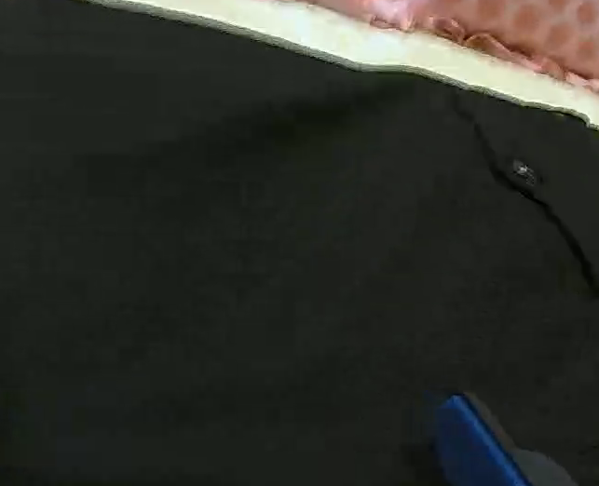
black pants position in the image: (x=252, y=303)
